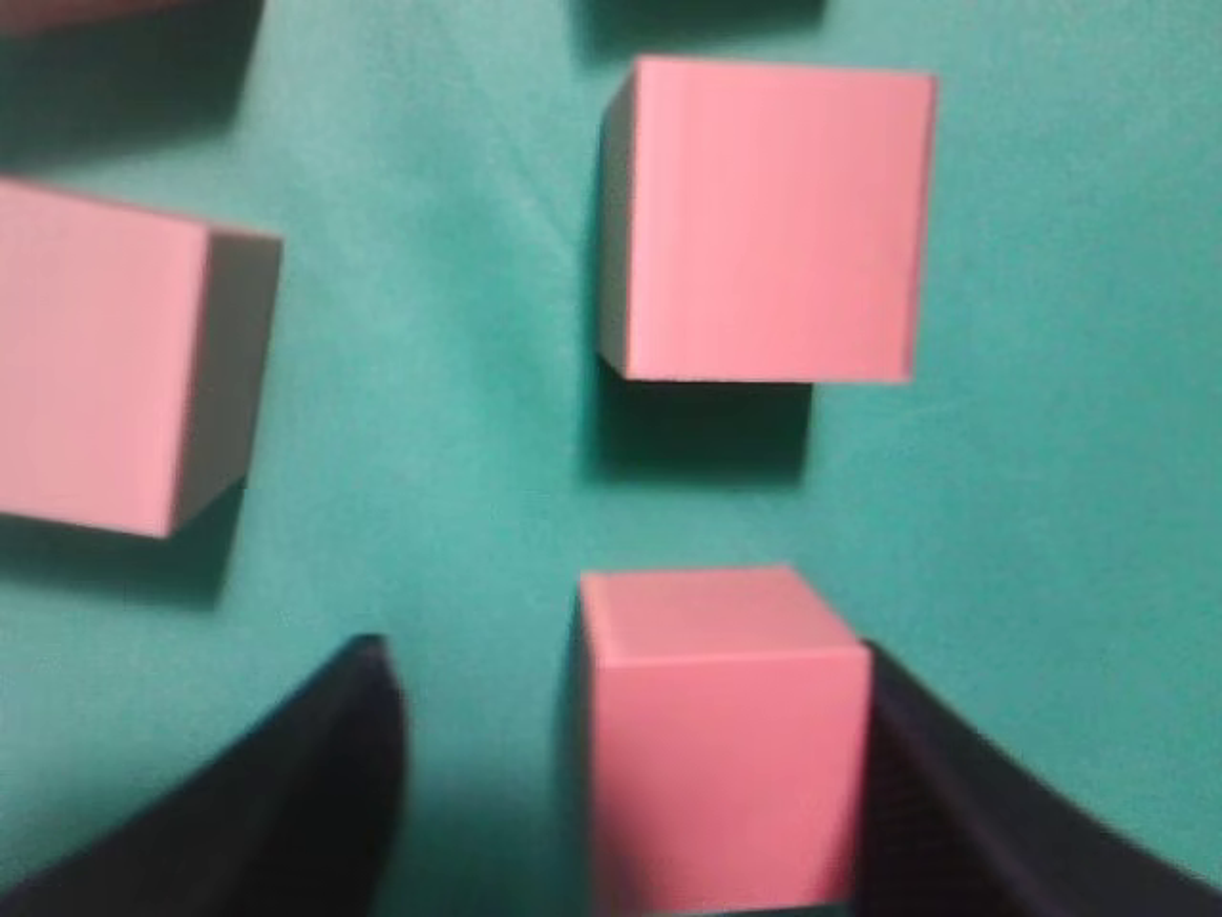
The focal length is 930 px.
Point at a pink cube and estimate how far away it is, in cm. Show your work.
Position in the image: (716, 734)
Endpoints: (586, 746), (869, 735)
Apparent size = sqrt((869 - 586)**2 + (746 - 735)**2) = 283 px
Actual size ~ 3.1 cm
Distance from the camera = focal length * actual size / apparent size = 930 * 3.1 / 283 = 10.2 cm
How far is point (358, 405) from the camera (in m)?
0.119
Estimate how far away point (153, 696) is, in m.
0.123
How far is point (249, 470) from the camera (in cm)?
11.9
